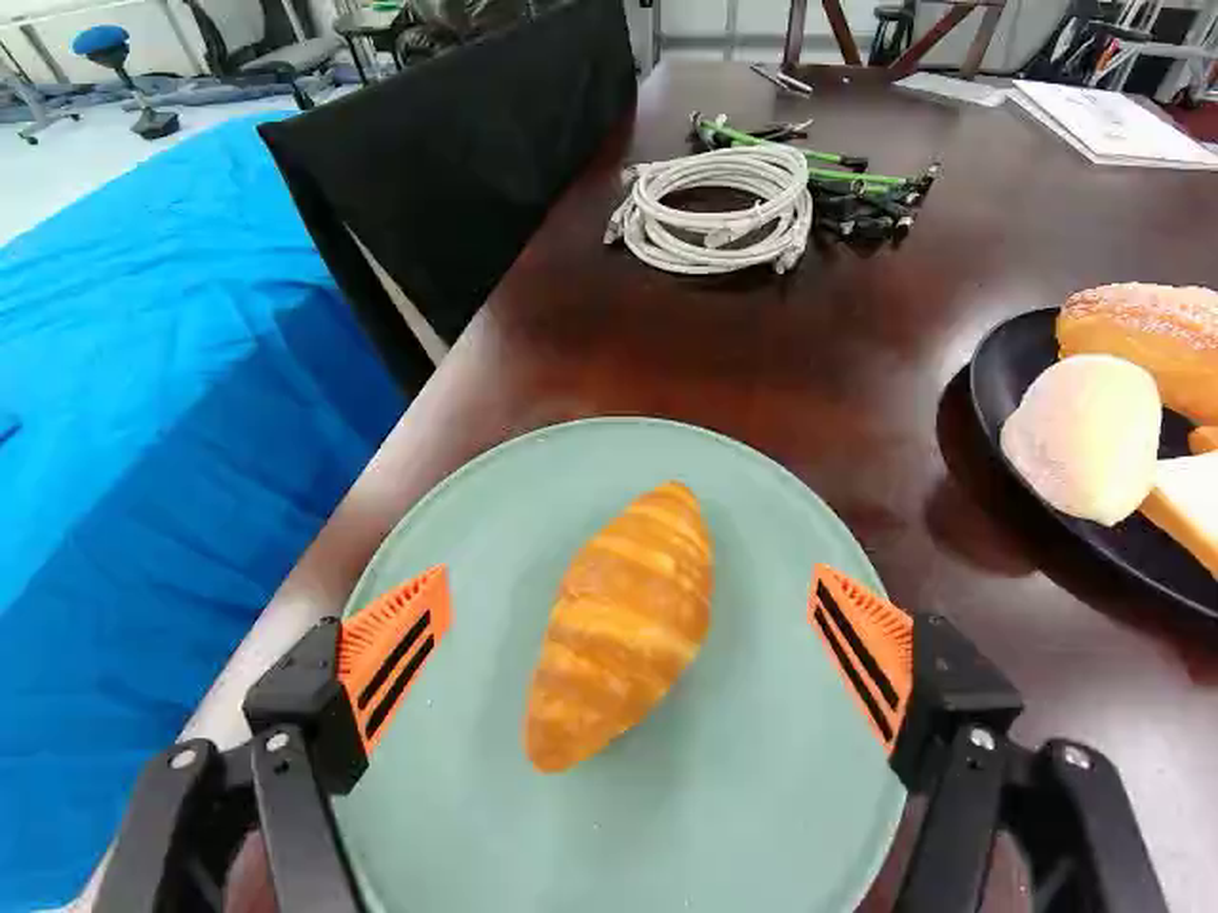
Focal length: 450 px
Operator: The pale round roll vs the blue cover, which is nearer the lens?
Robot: pale round roll
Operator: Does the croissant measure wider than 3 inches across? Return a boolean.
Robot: false
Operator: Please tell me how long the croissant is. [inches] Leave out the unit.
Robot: 5.2
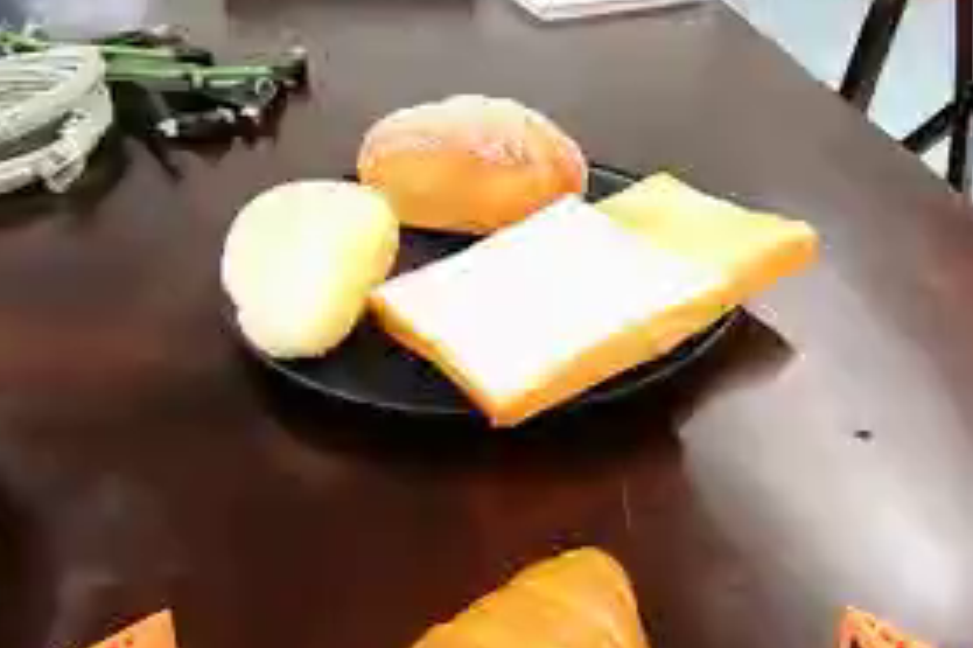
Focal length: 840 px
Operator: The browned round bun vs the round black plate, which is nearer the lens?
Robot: round black plate
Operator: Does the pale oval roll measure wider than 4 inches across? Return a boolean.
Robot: false
